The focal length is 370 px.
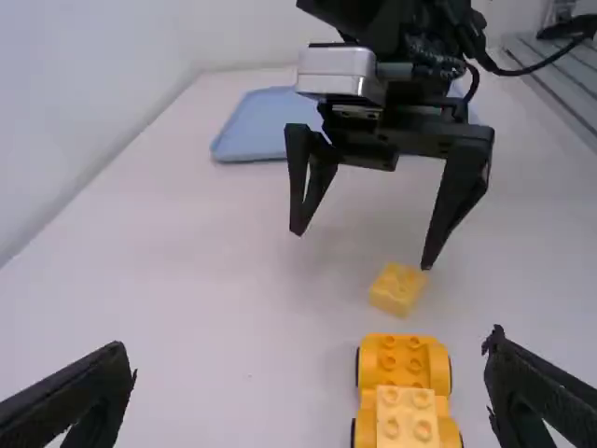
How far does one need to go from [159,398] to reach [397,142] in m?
0.245

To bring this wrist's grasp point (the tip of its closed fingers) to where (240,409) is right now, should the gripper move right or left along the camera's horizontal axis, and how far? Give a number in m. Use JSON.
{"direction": "left", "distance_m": 0.046}

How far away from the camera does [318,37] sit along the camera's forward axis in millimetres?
814

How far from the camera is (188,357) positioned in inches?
11.20

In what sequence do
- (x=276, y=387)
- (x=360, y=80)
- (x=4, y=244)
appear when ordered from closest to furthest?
(x=360, y=80), (x=276, y=387), (x=4, y=244)

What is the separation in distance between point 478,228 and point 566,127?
26.2cm

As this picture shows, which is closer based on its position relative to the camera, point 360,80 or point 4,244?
point 360,80

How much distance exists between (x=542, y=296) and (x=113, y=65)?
69.8cm

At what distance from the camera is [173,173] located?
0.523 metres

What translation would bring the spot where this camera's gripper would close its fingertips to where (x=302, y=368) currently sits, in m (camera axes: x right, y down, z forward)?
(-0.003, 0.068, 0.171)

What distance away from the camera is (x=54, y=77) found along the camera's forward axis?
1.647 ft

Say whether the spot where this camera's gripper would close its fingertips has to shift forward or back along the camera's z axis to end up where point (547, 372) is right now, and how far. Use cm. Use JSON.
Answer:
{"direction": "back", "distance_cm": 2.2}

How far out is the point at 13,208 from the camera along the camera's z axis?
44.0 cm

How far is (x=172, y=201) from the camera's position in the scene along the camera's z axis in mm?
466

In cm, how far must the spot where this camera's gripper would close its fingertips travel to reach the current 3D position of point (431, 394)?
14.0

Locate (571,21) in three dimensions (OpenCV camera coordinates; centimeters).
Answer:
(50.3, -39.1, 68.7)

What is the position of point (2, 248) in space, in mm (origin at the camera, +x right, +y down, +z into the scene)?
(-359, 25, 425)

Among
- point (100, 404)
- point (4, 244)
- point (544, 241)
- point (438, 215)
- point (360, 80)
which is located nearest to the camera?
point (100, 404)

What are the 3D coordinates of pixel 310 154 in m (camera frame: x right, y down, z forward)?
(0.003, -0.053, 0.264)

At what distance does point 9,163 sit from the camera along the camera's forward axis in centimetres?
43.8

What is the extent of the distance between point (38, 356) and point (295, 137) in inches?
11.04

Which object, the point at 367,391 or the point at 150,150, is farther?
the point at 150,150

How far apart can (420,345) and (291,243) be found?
17.3cm

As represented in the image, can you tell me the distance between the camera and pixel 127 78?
0.652 meters

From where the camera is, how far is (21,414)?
6.1cm

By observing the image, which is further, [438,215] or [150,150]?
[150,150]

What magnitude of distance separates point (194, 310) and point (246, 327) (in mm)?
55
